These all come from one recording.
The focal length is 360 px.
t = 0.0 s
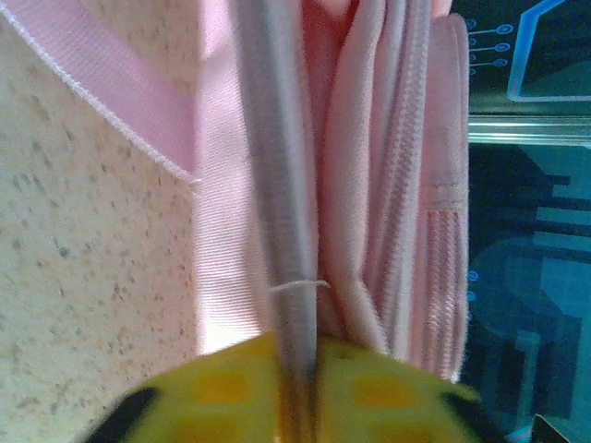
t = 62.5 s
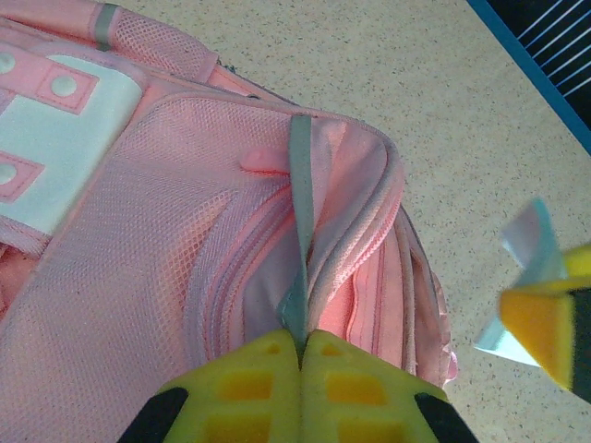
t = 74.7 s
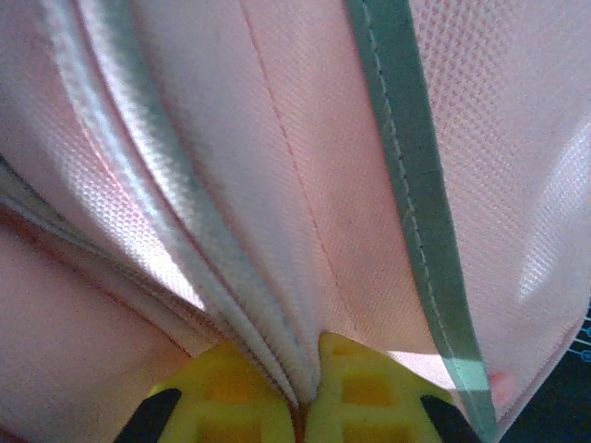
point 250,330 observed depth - 6 cm
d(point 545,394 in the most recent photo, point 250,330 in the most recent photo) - 70 cm
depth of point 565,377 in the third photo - 56 cm
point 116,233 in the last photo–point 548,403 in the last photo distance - 72 cm
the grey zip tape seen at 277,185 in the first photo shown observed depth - 8 cm
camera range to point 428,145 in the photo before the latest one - 40 cm
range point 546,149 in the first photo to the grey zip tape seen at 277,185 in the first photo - 72 cm
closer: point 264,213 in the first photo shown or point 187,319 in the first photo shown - point 264,213 in the first photo shown
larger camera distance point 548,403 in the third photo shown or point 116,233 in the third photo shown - point 548,403 in the third photo shown
